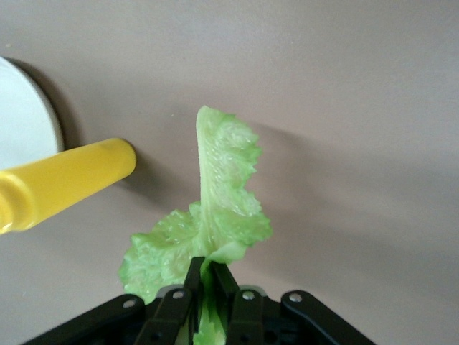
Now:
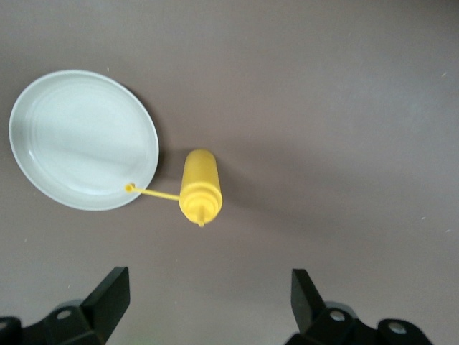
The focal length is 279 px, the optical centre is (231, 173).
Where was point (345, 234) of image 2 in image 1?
[357, 284]
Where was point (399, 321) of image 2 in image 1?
on the gripper
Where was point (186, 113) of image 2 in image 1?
[88, 90]
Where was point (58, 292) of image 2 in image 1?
[13, 302]
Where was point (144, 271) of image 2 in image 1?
[84, 294]
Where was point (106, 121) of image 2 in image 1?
[11, 107]
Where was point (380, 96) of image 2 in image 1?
[392, 16]
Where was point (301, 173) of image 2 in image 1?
[258, 172]
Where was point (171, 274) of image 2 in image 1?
hidden
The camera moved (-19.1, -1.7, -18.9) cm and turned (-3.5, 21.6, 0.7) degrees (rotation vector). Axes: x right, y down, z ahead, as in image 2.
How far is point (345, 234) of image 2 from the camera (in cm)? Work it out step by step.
Same point in image 1: (357, 284)
Lens distortion: small
Without the rotation = (357, 284) rotated by (3.5, -21.6, -0.7) degrees = (244, 255)
Shift in x = 244 - 345 = -101 px
Pixels from centre = 244 - 231 = 13 px
Depth = (focal length × move right - pixels from centre × move ahead) / shift = (279 × (-19.1) - 13 × (-18.9)) / (-101) = (-5328.9 - (-245.7)) / (-101) = -5083.2 / (-101) = 50.3 cm
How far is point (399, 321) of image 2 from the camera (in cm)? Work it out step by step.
Same point in image 1: it moves with the camera, so can't triangulate
Depth by eye ≈ 9.8 cm
